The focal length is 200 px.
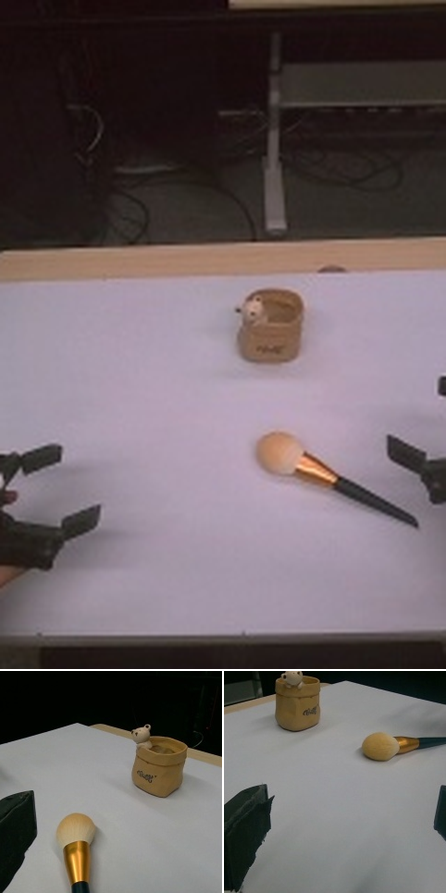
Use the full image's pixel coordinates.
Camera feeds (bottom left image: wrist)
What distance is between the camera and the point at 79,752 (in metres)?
0.493

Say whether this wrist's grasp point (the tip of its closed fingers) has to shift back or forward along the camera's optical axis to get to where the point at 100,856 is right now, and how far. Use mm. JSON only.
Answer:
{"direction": "forward", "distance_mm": 121}

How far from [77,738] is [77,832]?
0.404 meters

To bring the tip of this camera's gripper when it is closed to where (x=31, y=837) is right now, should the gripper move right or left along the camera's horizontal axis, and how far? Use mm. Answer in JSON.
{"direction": "left", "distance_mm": 43}

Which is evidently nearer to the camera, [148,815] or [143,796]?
[148,815]

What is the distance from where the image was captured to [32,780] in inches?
15.40

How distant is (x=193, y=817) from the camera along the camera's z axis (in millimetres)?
277

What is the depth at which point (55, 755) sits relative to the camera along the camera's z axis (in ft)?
1.600

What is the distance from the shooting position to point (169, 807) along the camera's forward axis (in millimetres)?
298

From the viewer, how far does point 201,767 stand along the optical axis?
1.296 feet

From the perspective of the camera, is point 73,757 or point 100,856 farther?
point 73,757

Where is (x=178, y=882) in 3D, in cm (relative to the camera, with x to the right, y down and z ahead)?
(6.7, 10.1, 20.0)

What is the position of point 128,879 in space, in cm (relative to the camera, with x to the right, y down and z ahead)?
(1.8, 10.1, 20.6)

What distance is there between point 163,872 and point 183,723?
1365mm

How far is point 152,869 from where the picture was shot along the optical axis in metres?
0.214

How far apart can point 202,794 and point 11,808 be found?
12.17 inches

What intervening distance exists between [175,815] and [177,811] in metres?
0.011

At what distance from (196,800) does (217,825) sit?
5.6 cm

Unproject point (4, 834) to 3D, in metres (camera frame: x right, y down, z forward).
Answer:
(-0.035, 0.017, 0.066)

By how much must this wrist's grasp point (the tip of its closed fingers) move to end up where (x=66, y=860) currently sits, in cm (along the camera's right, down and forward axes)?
(-5.7, 7.6, 10.0)

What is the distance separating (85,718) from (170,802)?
962mm

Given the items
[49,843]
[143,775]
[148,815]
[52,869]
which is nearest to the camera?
[52,869]

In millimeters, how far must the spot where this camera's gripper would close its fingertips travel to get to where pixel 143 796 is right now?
219

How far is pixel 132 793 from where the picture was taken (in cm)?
33.5

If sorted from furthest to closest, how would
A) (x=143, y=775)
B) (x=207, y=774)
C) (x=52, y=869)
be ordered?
1. (x=207, y=774)
2. (x=143, y=775)
3. (x=52, y=869)

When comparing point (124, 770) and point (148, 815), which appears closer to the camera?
point (148, 815)

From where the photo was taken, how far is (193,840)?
24.3 centimetres
